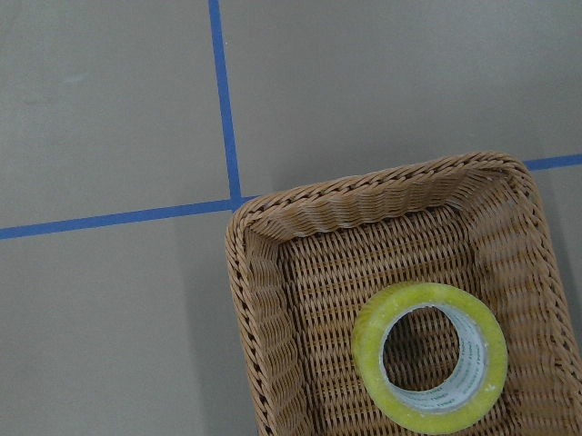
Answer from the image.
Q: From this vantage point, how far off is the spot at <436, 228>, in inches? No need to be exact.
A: 15 inches
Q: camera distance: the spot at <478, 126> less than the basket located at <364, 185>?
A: no
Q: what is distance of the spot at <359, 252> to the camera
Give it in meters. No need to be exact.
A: 0.38 meters
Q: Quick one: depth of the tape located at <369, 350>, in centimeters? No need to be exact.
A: 32 centimeters
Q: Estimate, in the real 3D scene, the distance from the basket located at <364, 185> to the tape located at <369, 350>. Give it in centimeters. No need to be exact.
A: 13 centimeters
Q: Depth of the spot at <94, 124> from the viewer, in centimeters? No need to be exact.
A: 41 centimeters
